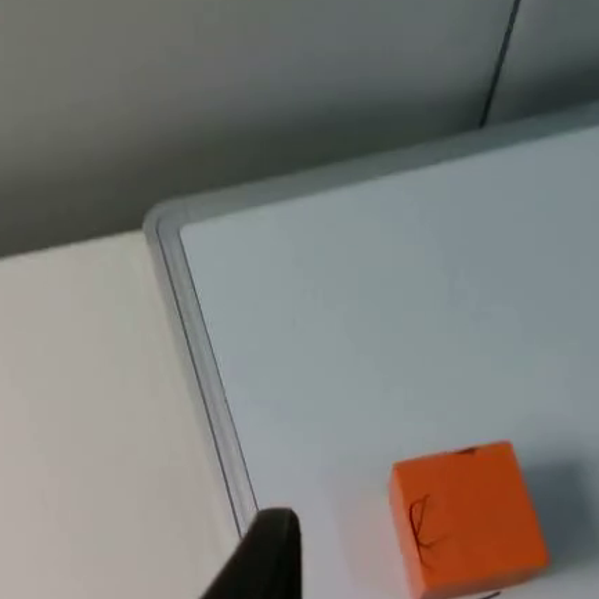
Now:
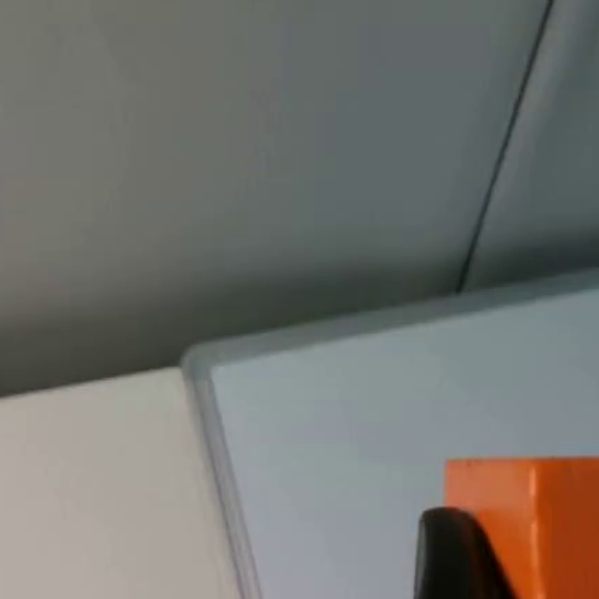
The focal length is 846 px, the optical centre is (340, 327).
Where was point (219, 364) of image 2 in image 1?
[190, 225]
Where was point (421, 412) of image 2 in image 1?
[441, 272]
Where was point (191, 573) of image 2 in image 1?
[170, 472]
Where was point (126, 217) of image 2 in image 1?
[55, 29]
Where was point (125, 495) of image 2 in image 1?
[83, 385]
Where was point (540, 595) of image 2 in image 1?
moved
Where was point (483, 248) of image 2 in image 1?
[507, 78]
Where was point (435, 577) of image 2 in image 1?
on the gripper
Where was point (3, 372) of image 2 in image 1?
out of view
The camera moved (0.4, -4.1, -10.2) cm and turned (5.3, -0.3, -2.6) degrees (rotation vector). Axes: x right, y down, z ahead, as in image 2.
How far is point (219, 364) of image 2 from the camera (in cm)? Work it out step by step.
Match in image 1: (190, 225)
Lens distortion: small
Without the rotation = (190, 225) rotated by (-5.3, 0.3, 2.6) degrees = (199, 297)
Shift in y = 297 - 364 = -67 px
Pixels from centre = 297 - 327 = -30 px
Depth = (focal length * move down - pixels from centre * move ahead) / shift = (846 * (-4.1) - (-30) * (-10.2)) / (-67) = (-3468.6 - 306) / (-67) = -3774.6 / (-67) = 56.3 cm
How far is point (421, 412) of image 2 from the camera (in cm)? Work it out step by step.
Match in image 1: (441, 272)
Lens distortion: small
Without the rotation = (441, 272) rotated by (-5.3, 0.3, 2.6) degrees = (446, 355)
Shift in y = 355 - 412 = -57 px
Pixels from centre = 355 - 327 = 28 px
Depth = (focal length * move down - pixels from centre * move ahead) / shift = (846 * (-4.1) - 28 * (-10.2)) / (-57) = (-3468.6 - (-285.6)) / (-57) = -3183 / (-57) = 55.8 cm
